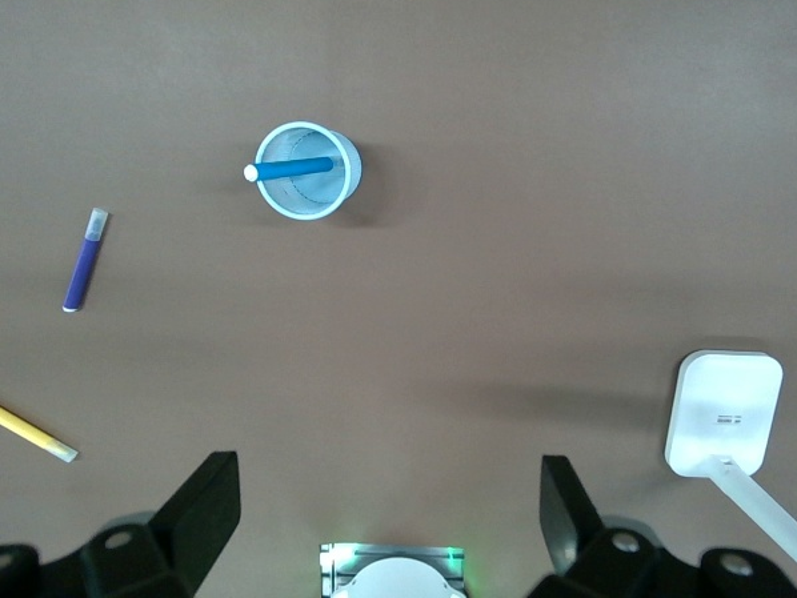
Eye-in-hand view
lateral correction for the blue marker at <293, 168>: left
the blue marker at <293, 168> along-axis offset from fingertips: 34.8 centimeters
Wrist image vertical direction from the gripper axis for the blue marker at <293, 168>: up
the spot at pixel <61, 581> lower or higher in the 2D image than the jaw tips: lower
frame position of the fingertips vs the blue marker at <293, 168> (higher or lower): lower
